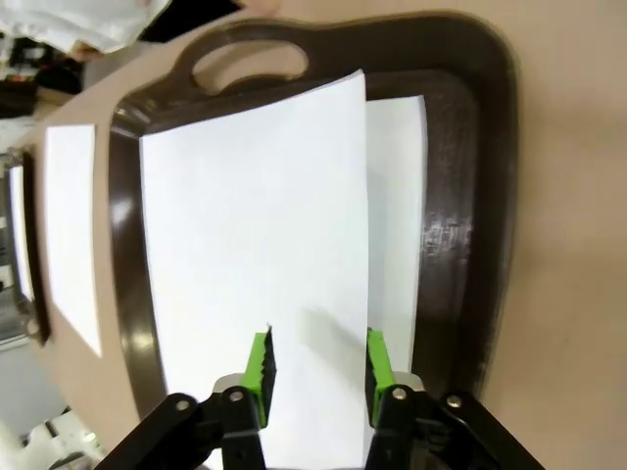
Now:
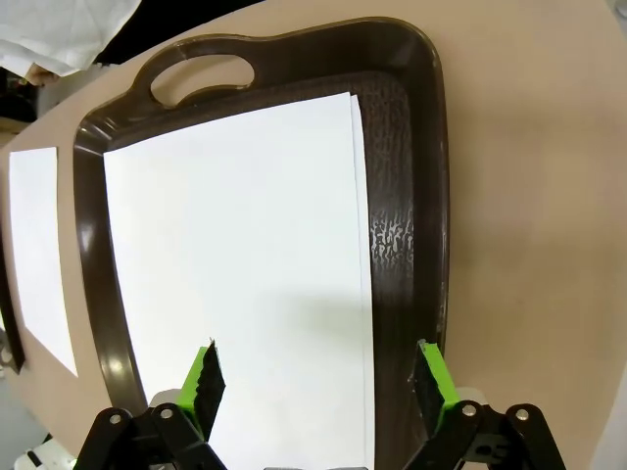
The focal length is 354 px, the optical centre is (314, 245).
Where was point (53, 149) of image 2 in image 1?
[91, 127]
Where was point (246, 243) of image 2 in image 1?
[286, 246]
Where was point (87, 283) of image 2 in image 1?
[117, 268]
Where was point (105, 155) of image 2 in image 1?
[142, 139]
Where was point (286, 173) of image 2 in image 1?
[335, 176]
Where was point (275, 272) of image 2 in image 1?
[315, 280]
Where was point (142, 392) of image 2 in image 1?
[164, 382]
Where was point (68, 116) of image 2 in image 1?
[107, 94]
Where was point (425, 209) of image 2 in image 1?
[485, 231]
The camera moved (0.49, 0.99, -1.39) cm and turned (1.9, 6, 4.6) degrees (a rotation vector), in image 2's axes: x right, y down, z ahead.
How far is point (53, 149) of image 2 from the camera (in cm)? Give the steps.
Same point in image 1: (91, 127)
Lens distortion: too large to triangulate
Depth ≈ 31.9 cm
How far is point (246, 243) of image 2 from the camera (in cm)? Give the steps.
Same point in image 1: (286, 246)
Lens distortion: small
Without the rotation = (286, 246) rotated by (-1.9, -6, -4.6) degrees = (249, 262)
Disparity in y = 262 - 243 = 19 px
Pixels from centre = 262 - 245 = 17 px
Depth = (focal length * move down - pixels from centre * move ahead) / disparity = (354 * 0.99 - 17 * (-1.39)) / 19 = (350.46 - (-23.63)) / 19 = 374.09 / 19 = 19.7 cm
